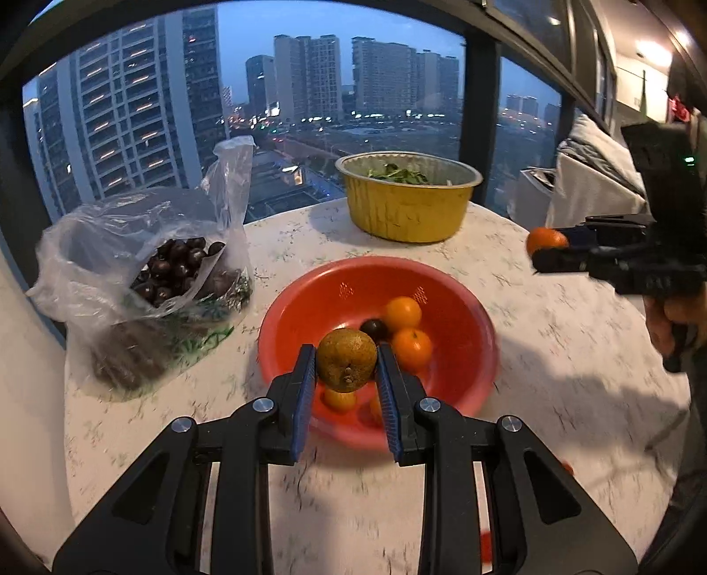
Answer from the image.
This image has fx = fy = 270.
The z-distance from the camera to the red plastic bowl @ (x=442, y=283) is 25.9 cm.
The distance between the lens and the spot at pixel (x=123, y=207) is 22.5 cm.
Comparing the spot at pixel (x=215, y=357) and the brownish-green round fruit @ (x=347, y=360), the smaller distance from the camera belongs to the brownish-green round fruit @ (x=347, y=360).
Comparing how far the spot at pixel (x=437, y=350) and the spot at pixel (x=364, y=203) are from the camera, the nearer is the spot at pixel (x=437, y=350).
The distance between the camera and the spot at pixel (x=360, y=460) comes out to 18.4 cm.
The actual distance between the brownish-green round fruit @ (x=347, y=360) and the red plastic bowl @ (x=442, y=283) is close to 18.3 cm.
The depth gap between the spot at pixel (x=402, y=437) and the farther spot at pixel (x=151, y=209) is 18.5 cm.
